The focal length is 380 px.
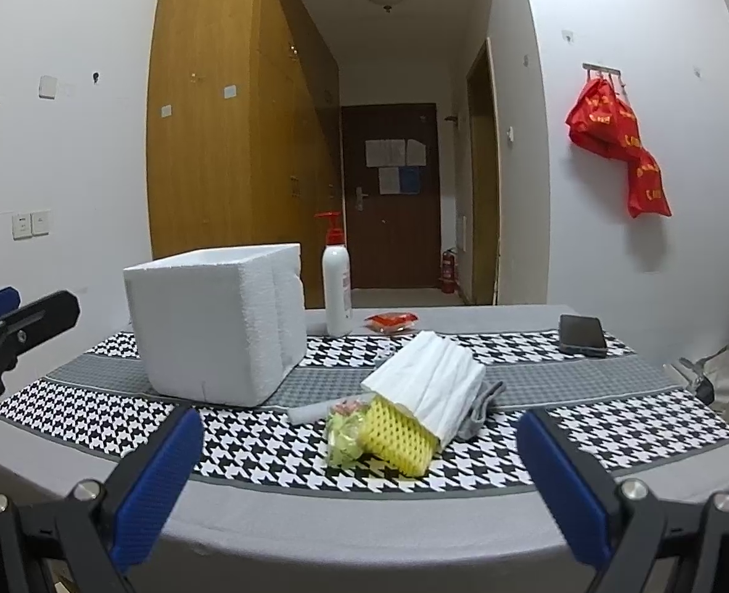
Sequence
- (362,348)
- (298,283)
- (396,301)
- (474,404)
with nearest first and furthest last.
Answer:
(474,404) < (298,283) < (362,348) < (396,301)

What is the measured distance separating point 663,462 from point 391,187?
3.967 metres

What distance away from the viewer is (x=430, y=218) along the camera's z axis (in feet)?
13.158

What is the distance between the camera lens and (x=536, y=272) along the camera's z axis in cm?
159.0

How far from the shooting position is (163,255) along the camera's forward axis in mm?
1707

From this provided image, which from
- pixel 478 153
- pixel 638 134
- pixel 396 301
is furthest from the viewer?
pixel 396 301

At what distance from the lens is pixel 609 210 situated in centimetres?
133.4

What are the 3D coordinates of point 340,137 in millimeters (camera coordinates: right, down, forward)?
(-261, -1726, 3865)

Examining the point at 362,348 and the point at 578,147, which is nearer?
the point at 362,348

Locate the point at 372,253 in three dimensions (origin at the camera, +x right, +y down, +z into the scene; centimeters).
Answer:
(9.2, -47.6, 416.6)

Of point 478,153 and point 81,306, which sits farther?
point 478,153

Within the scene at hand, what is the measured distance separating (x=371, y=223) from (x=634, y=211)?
3.052 metres

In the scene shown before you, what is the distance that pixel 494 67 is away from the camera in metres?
1.922

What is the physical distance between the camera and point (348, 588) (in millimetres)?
196

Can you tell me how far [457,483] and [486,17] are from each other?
2598mm

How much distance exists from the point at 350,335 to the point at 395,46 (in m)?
3.694

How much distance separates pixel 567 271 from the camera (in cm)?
142.3

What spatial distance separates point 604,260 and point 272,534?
1634mm

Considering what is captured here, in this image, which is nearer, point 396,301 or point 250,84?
point 250,84

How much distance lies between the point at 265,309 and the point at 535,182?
1512 mm

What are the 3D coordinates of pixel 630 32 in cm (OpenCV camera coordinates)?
(125.0, -123.7, 110.0)

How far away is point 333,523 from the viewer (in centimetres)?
23.2

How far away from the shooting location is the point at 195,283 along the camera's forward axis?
36.7 centimetres
